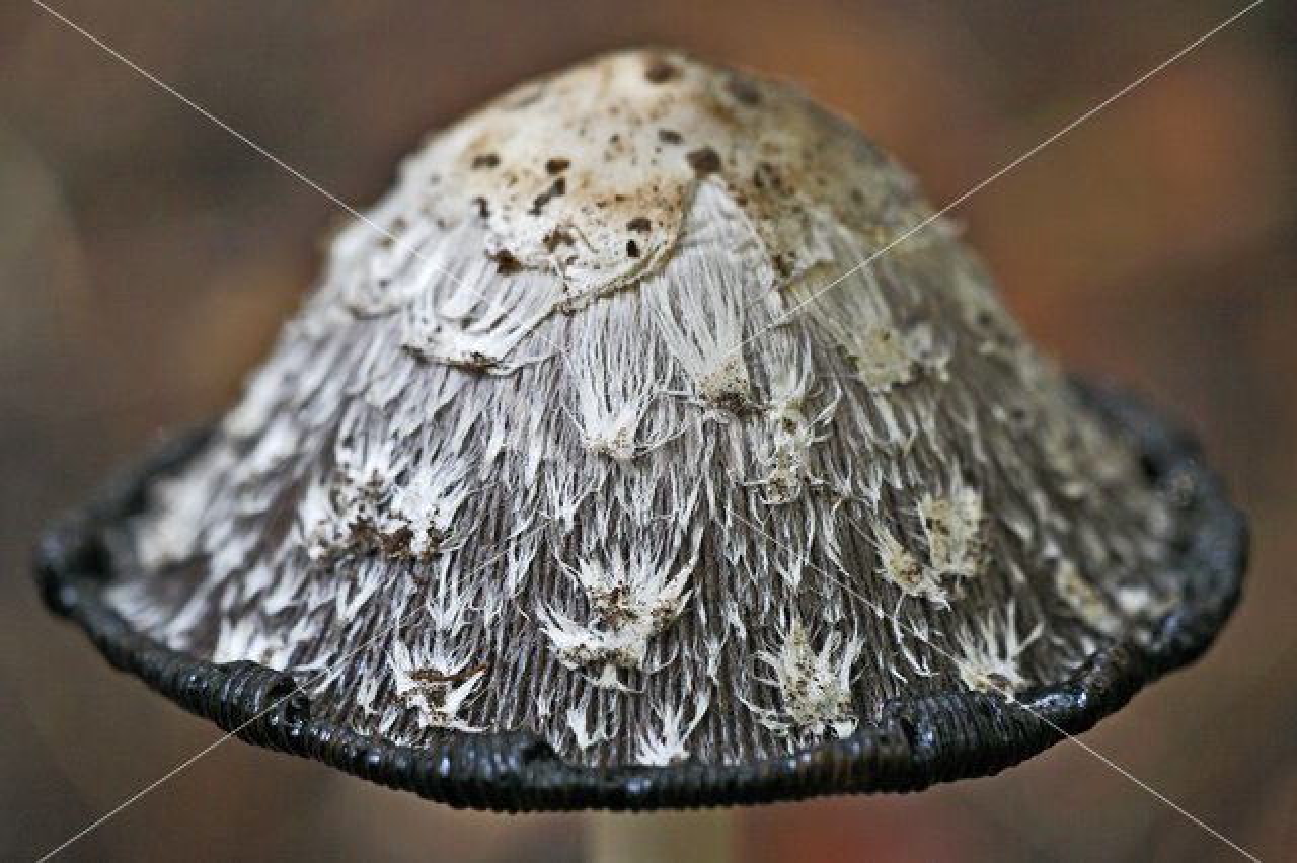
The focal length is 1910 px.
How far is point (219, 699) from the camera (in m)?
0.085
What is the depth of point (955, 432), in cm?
8.9
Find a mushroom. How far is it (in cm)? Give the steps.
Location: (655, 481)
Edge pixels: (47, 537), (1214, 481)
Size in the image = √((1214 - 47)² + (537 - 481)²) = 1168 px
Physical size ≈ 5.3 cm
Depth = focal length · physical size / size in the image = 1910 · 5.3 / 1168 = 8.7 cm
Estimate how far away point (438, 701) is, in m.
0.083
